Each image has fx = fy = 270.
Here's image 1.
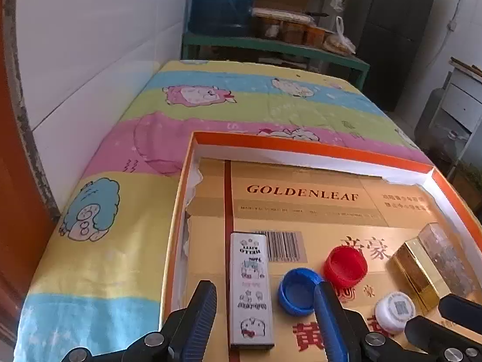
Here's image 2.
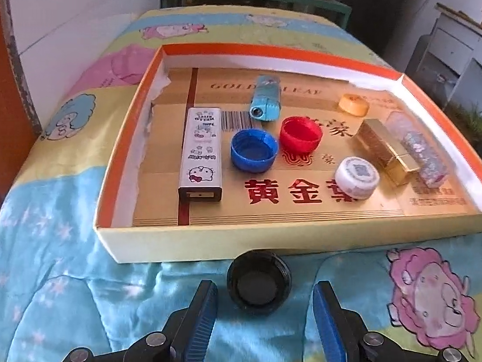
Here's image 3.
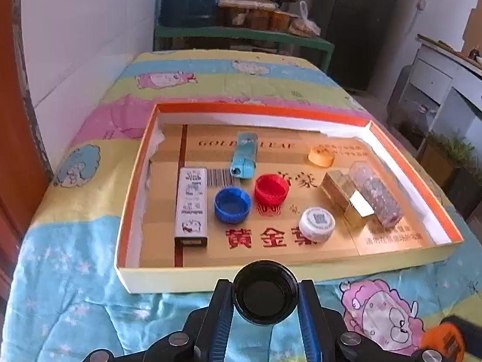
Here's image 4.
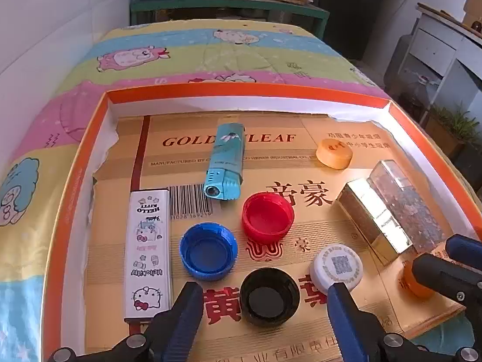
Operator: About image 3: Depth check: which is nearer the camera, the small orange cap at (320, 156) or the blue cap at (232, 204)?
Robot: the blue cap
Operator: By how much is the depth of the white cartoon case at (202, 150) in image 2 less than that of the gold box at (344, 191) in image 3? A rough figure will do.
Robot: 3 inches
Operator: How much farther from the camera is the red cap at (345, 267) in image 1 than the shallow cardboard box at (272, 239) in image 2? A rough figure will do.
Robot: 3 inches
